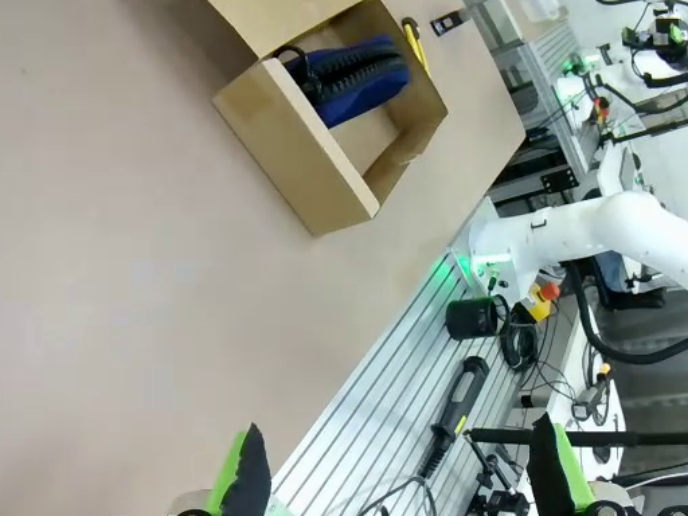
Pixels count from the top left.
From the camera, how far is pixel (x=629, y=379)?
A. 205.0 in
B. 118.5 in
B. 118.5 in
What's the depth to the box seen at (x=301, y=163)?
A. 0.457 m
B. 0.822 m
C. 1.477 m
A. 0.457 m
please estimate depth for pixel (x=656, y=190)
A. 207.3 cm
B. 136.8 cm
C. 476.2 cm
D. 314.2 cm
D. 314.2 cm
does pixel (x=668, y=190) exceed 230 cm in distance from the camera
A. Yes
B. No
A. Yes
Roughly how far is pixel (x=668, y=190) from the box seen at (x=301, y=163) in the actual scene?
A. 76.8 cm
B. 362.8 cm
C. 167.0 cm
B. 362.8 cm
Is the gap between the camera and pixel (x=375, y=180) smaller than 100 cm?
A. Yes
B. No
A. Yes
